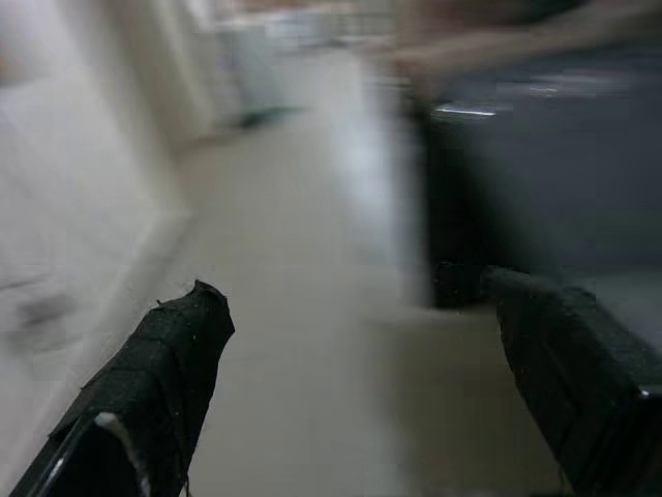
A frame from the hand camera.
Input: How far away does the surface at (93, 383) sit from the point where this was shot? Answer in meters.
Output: Roughly 0.066 meters.
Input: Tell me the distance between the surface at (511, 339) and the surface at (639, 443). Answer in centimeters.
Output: Roughly 3.1 centimeters.
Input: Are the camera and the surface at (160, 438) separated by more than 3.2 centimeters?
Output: Yes.
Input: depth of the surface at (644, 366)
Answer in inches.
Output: Roughly 2.5 inches.
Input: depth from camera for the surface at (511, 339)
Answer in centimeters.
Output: Roughly 9.1 centimeters.
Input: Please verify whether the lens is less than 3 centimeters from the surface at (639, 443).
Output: No.
